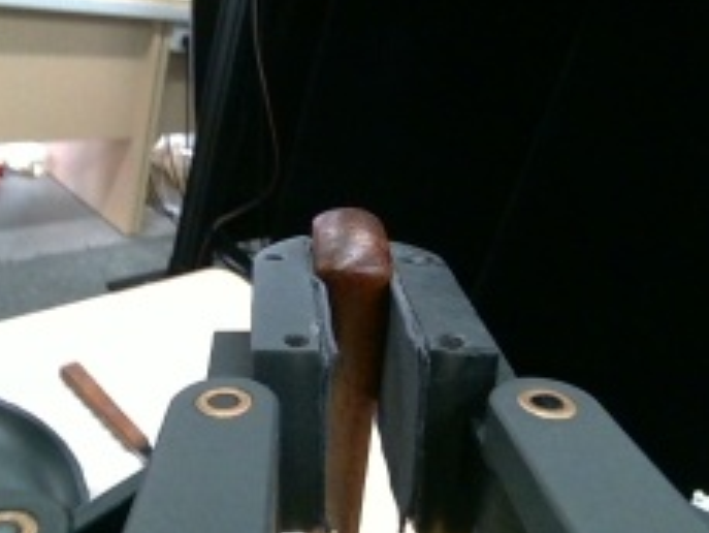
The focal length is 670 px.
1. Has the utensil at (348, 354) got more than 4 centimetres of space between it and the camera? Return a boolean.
True
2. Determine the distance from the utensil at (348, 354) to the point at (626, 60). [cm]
114.8 centimetres.
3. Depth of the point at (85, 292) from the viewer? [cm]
176.0 centimetres.
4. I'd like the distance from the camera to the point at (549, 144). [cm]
120.2 centimetres.
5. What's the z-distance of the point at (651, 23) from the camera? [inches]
42.4 inches.
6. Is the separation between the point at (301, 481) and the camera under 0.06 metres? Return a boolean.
False
